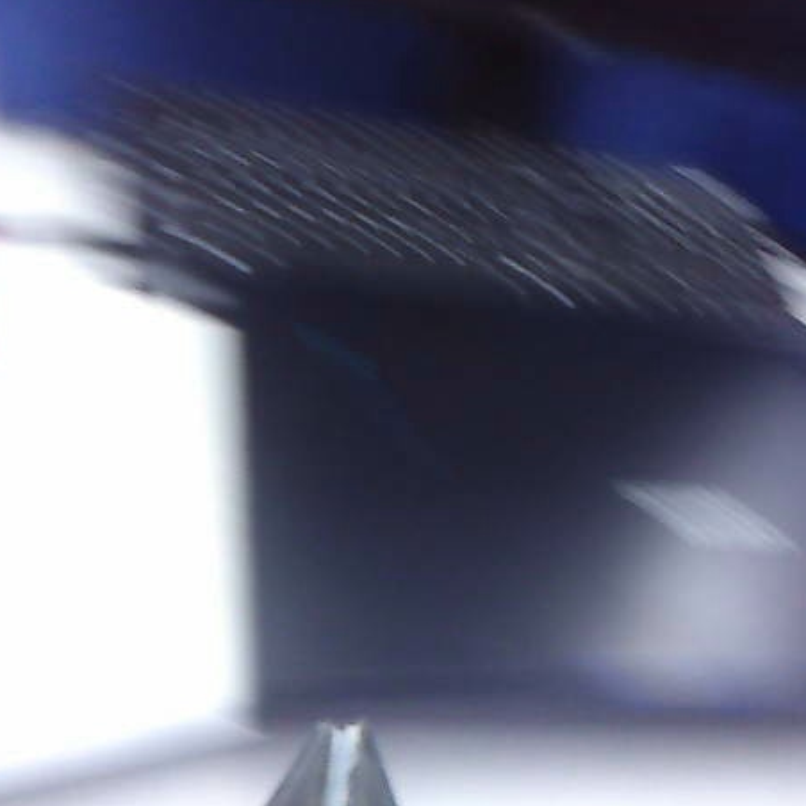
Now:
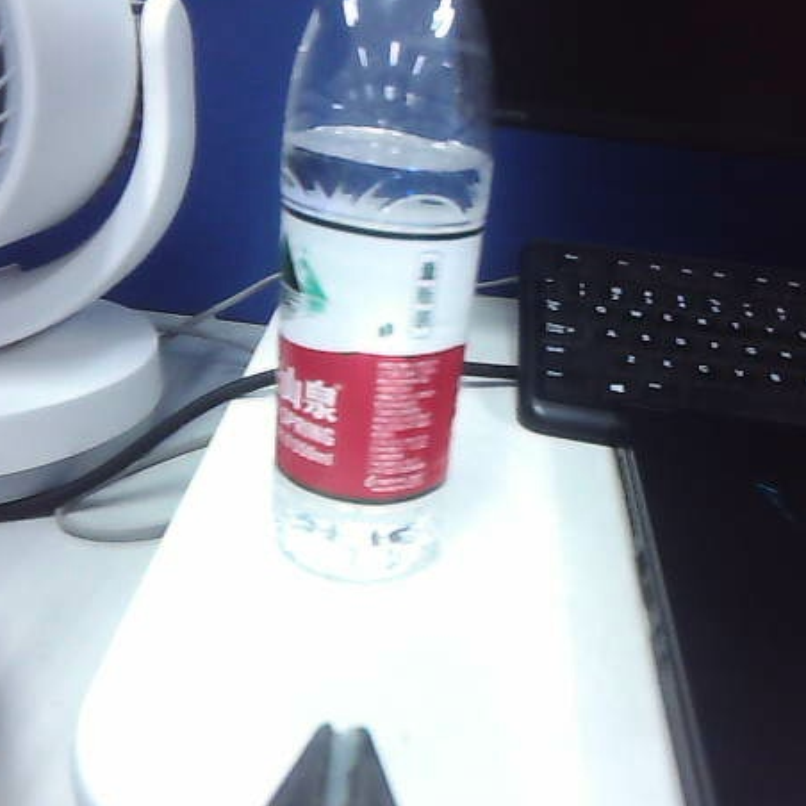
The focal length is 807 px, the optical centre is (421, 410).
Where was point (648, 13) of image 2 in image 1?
out of view
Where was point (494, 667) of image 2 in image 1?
[32, 557]
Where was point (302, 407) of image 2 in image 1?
out of view
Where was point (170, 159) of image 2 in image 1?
out of view
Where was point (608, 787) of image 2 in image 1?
[133, 651]
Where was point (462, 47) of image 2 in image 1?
out of view
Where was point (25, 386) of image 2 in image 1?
out of view
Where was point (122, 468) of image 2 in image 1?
out of view
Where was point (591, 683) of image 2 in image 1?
[136, 557]
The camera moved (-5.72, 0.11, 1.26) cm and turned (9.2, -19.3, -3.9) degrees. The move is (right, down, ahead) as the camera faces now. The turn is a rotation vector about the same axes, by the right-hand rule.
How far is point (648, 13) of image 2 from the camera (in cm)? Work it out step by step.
Match in image 1: out of view, so can't triangulate
Estimated depth ≈ 40.4 cm
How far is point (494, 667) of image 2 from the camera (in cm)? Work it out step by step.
Match in image 1: (32, 557)
Lens distortion: small
Without the rotation = (32, 557) rotated by (-9.2, 19.3, 3.9) degrees = (309, 659)
Shift in x = 309 − 494 = -185 px
Pixels from centre = 309 − 421 = -112 px
Depth = (focal length × move right − pixels from centre × move ahead) / shift = (807 × (-5.72) − (-112) × 1.26) / (-185) = (-4616.04 − (-141.12)) / (-185) = -4474.92 / (-185) = 24.2 cm
